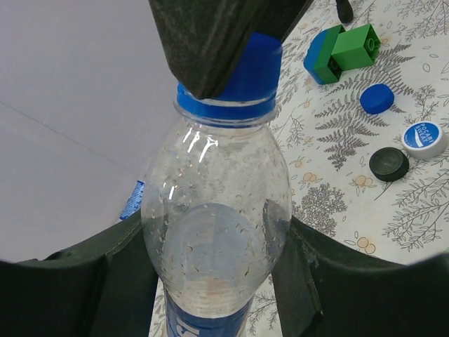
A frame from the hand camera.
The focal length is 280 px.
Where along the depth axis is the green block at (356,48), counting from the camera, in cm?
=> 30.3 centimeters.
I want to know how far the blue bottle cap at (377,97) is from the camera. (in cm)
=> 27.9 centimeters.
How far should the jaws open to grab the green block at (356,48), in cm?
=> 5.4 centimeters.
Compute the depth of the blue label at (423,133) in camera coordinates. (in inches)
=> 9.0 inches.
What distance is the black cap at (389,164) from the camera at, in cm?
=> 24.3 centimeters.
